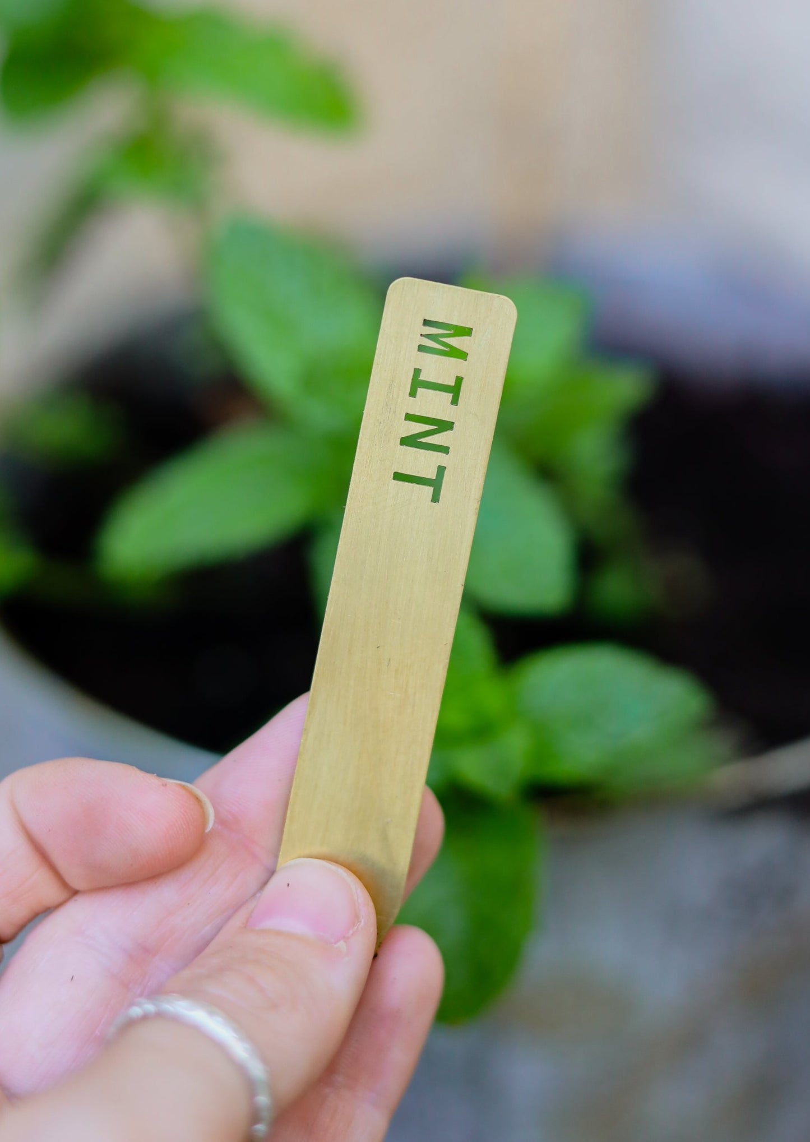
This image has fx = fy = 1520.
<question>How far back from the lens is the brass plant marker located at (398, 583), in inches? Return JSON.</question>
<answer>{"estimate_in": 9.0}</answer>
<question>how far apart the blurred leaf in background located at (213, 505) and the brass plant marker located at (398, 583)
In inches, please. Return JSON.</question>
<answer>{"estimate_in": 3.2}</answer>
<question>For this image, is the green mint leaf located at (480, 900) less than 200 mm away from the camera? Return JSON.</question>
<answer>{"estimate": false}</answer>
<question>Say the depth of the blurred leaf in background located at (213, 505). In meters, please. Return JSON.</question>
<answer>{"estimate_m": 0.299}</answer>
